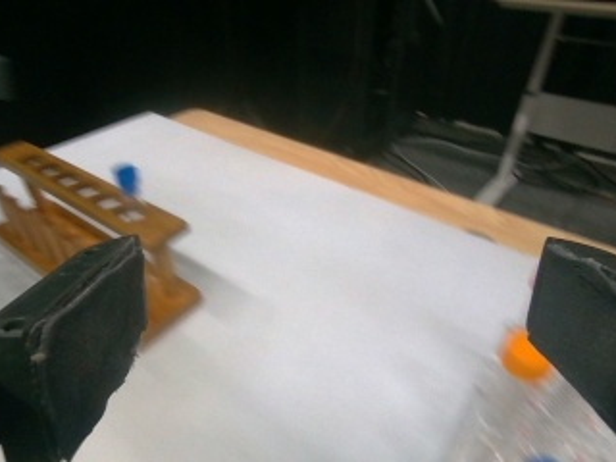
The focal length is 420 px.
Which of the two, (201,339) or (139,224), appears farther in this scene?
(201,339)

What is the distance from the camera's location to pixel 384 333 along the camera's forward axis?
33.7 cm

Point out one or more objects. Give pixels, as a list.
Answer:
- orange cap (524, 353)

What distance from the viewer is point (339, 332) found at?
337mm

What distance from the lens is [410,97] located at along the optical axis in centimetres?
193.4

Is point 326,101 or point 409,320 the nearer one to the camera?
point 409,320

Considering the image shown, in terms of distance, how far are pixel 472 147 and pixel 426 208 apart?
1685mm

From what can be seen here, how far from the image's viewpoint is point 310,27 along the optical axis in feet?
4.85

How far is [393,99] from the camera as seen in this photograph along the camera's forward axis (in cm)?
167.6

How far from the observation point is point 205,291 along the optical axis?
0.37 meters

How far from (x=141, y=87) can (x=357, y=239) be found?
1.29 m

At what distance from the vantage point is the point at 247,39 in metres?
1.60

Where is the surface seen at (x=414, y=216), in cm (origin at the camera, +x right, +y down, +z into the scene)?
(11.9, -1.6, 47.0)

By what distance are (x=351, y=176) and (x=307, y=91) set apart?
1150 mm

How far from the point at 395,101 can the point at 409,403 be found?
1.58 m

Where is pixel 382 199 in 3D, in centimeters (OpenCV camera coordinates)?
(9.4, -4.1, 53.7)

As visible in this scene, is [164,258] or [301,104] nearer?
[164,258]

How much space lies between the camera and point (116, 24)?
1.27m
